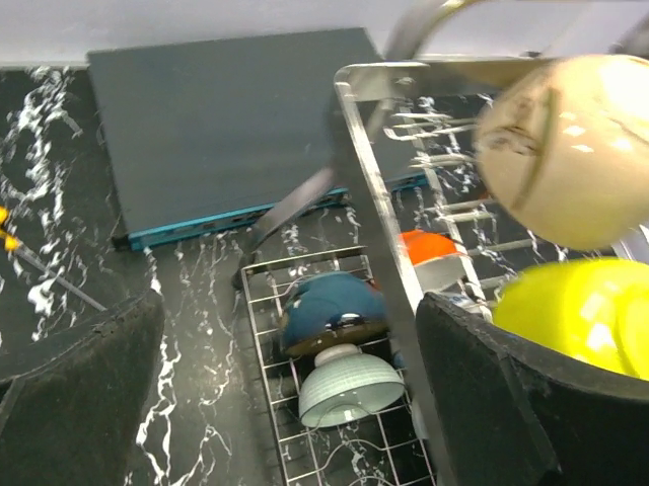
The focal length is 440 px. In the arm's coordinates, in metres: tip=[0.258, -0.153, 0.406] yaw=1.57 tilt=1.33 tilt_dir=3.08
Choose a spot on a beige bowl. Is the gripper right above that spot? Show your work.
Beige bowl: at (588, 137)
Where the gripper would land: (214, 407)
Error right in the image ≈ 0.152 m
Error up in the image ≈ 0.094 m
Image right, in the arm's axes = (cos(yaw), sin(yaw)) = (cos(1.57), sin(1.57)) = (0.001, 1.000)
Image up, in the arm's axes = (-sin(yaw), cos(yaw)) = (-1.000, 0.001)
Move = error right × image right + error up × image up = 0.152 × (0.001, 1.000) + 0.094 × (-1.000, 0.001) = (-0.094, 0.152) m
Goal = tip + move = (0.258, -0.153) + (-0.094, 0.152) = (0.164, -0.001) m
Length of the move = √((-0.094)² + 0.152²) = 0.179 m
Lined up (within 0.02 m)? 0.179 ≥ 0.02, so no
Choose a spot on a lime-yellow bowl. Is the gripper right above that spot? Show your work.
Lime-yellow bowl: at (602, 309)
Where the gripper would land: (214, 407)
Error right in the image ≈ 0.141 m
Error up in the image ≈ 0.008 m
Image right, in the arm's axes = (cos(yaw), sin(yaw)) = (cos(1.57), sin(1.57)) = (0.001, 1.000)
Image up, in the arm's axes = (-sin(yaw), cos(yaw)) = (-1.000, 0.001)
Move = error right × image right + error up × image up = 0.141 × (0.001, 1.000) + 0.008 × (-1.000, 0.001) = (-0.008, 0.141) m
Goal = tip + move = (0.258, -0.153) + (-0.008, 0.141) = (0.250, -0.012) m
Length of the move = √((-0.008)² + 0.141²) = 0.141 m
Lined up (within 0.02 m)? 0.141 ≥ 0.02, so no
